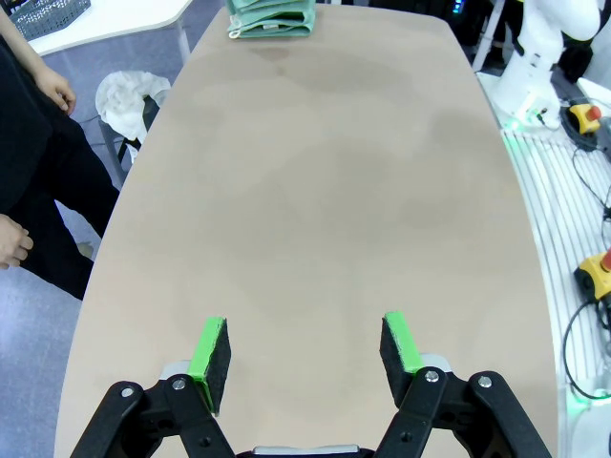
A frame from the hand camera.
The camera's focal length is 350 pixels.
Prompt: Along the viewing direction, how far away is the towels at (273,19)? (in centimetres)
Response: about 64.5 centimetres

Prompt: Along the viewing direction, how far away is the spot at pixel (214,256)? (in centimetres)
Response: about 40.6 centimetres

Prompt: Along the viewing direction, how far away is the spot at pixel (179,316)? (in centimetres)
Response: about 36.8 centimetres

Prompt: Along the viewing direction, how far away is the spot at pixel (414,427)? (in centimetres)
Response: about 7.4 centimetres

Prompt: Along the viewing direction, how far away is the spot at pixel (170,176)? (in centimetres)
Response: about 46.9 centimetres

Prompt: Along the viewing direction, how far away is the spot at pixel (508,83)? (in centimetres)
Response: about 70.4 centimetres

